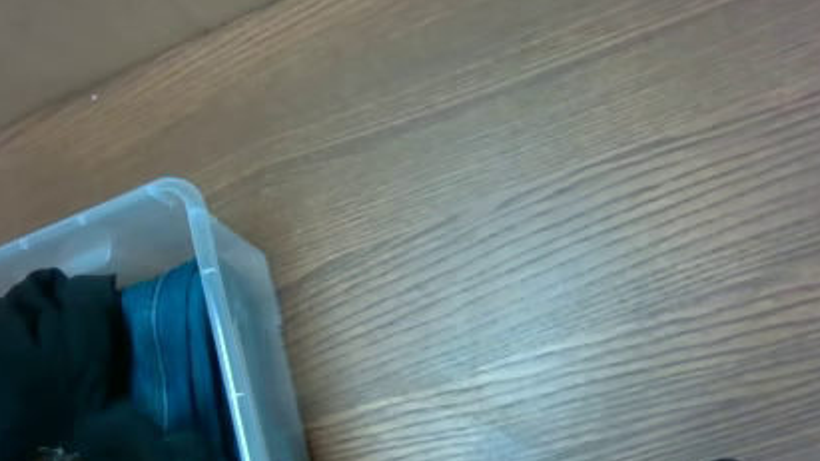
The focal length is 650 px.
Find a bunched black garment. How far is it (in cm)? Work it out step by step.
Position in the image: (44, 356)
Endpoints: (20, 282), (73, 433)
Span in pixels = √((73 - 20)² + (433 - 282)²) = 160 px
True span ≈ 11.4 cm
Distance from the camera = focal length × true span / span in pixels = 650 × 11.4 / 160 = 46.3 cm
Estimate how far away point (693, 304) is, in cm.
45.3
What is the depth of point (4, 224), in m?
0.64
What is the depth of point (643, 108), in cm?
48.9
